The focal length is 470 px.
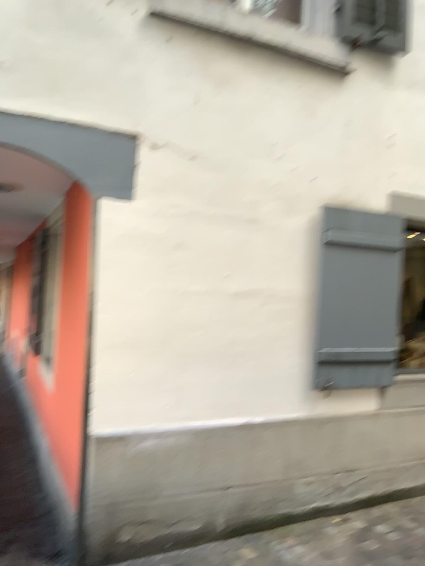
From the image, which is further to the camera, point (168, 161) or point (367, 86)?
point (367, 86)

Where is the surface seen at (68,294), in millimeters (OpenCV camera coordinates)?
(-782, 69, 2553)

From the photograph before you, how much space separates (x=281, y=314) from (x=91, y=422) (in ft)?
4.37

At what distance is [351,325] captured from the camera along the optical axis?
323 centimetres

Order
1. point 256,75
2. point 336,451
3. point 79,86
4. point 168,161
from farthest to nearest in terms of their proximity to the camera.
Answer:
1. point 336,451
2. point 256,75
3. point 168,161
4. point 79,86

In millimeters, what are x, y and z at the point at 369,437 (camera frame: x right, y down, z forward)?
(1105, 1108, 3342)

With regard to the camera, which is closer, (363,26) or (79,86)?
(79,86)

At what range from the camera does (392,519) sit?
3.13 meters

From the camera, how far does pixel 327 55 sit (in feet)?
10.4

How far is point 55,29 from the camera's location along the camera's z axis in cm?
247

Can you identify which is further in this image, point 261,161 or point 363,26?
point 363,26

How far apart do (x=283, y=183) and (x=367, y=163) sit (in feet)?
2.39

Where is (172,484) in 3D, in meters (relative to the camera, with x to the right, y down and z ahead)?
(-0.23, 1.16, 2.69)

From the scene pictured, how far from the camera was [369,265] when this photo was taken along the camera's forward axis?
328cm

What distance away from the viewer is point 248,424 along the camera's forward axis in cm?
292

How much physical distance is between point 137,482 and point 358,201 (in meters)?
2.32

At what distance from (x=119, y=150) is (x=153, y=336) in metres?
1.06

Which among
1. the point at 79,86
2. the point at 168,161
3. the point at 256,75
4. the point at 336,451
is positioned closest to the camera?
the point at 79,86

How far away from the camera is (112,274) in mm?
2609

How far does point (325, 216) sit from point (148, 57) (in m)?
1.47

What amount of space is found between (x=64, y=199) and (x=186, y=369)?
1.41m

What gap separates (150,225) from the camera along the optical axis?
2.71 meters

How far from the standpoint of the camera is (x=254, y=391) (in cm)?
297
